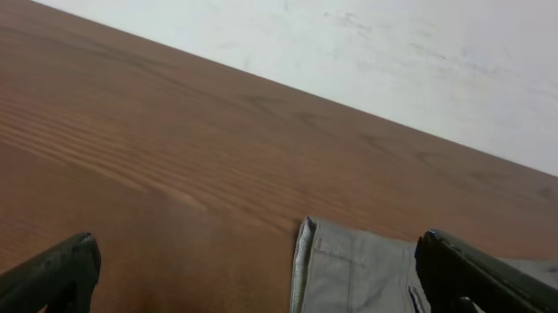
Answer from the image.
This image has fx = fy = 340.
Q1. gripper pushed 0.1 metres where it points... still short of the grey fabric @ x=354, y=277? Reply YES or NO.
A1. YES

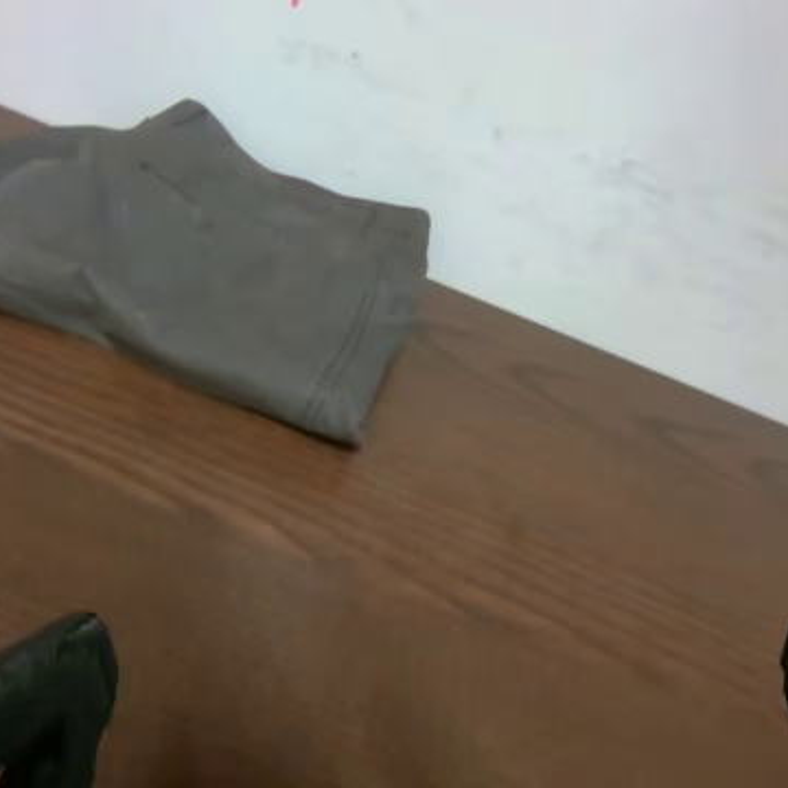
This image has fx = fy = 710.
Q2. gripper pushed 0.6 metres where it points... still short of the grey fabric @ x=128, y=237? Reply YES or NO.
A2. NO

